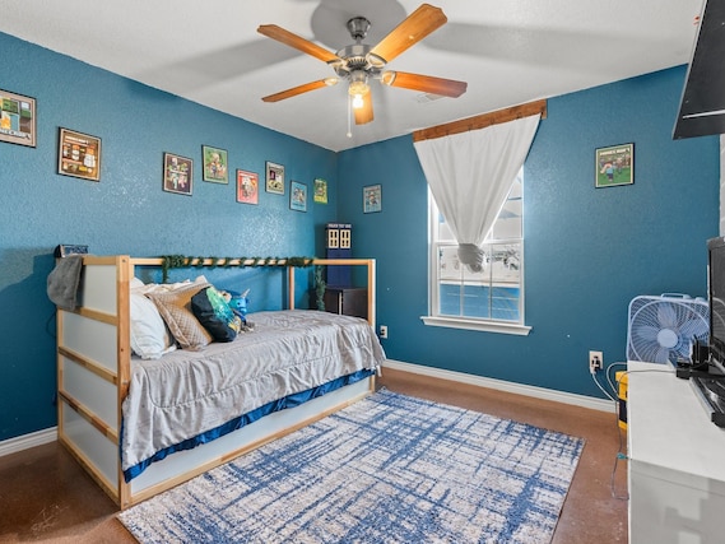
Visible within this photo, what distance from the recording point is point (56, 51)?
2.20 metres

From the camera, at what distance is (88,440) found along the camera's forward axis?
73.9 inches

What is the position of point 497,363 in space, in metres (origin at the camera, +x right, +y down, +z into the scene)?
(1.16, 0.80, 3.29)

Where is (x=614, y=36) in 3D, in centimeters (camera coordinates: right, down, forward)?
(143, -134, 219)

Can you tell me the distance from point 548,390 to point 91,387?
3.15 m

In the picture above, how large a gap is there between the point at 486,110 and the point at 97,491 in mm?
3671

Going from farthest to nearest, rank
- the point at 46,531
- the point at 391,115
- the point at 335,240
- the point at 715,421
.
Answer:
the point at 335,240 > the point at 391,115 > the point at 46,531 > the point at 715,421

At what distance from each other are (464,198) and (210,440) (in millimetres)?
2757

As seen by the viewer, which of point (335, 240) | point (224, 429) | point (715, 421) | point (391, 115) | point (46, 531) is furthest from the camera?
point (335, 240)

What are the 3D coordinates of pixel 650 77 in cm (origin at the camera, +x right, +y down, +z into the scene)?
(197, -134, 266)

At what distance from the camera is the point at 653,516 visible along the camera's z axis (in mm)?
849

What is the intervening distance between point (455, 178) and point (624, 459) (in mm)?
2388

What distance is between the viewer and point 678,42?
7.43 feet

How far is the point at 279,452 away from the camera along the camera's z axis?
210cm

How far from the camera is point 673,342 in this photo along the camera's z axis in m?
2.32

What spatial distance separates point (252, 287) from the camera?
3.44 metres

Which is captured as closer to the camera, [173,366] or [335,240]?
[173,366]

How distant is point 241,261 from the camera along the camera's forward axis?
3201 millimetres

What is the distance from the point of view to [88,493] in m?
1.69

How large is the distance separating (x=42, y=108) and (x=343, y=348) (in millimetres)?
2432

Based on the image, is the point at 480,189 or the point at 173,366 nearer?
the point at 173,366

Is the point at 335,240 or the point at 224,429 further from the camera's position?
the point at 335,240

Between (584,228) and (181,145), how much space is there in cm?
317
